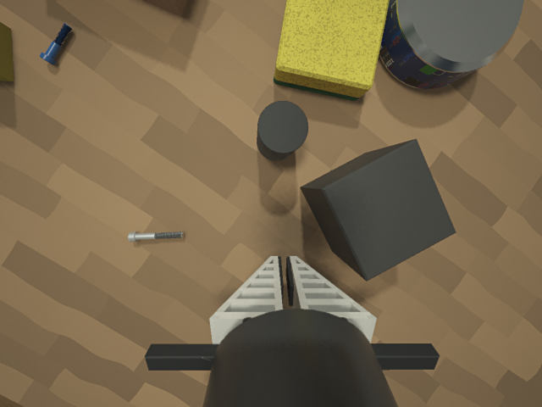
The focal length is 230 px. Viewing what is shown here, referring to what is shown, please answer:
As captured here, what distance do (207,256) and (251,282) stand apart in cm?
7.4

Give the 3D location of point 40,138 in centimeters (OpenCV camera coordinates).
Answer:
(-16.4, -4.6, 16.0)

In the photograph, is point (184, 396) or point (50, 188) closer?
point (50, 188)

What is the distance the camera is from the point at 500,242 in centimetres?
19.5

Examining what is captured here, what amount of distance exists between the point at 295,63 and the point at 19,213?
0.727 ft

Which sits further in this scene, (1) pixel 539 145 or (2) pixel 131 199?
(1) pixel 539 145

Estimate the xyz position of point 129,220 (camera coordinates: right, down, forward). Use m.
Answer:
(-0.107, 0.012, 0.170)

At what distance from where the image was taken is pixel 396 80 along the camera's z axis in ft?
0.577

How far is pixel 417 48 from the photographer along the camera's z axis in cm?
14.3

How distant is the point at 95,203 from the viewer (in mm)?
167

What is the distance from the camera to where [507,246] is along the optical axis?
0.642 ft

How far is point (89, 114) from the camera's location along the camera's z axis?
0.161m

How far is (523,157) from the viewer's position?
0.622 feet

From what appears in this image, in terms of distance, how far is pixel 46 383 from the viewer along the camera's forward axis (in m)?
0.176

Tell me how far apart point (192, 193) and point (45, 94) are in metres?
0.121

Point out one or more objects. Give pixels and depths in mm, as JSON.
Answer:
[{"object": "can", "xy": [445, 38], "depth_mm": 141}, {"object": "sponge", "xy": [330, 46], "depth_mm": 146}, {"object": "bolt", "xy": [153, 236], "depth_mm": 166}, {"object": "cube", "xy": [379, 209], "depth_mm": 123}, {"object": "cylinder", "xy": [281, 130], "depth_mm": 128}]
